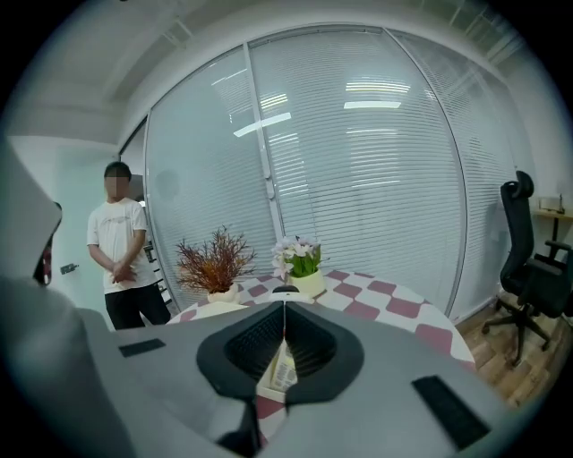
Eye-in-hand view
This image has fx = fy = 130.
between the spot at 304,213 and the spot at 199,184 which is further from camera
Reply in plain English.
It's the spot at 199,184.
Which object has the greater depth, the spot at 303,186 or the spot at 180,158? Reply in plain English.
My answer is the spot at 180,158.
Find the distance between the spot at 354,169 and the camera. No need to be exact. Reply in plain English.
It's about 52 cm away.
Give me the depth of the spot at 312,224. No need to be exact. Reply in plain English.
The depth is 60 cm.
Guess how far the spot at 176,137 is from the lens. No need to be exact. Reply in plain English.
It's 66 cm away.
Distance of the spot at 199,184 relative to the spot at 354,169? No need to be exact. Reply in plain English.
Looks like 82 cm.
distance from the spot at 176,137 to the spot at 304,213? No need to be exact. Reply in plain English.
102 cm
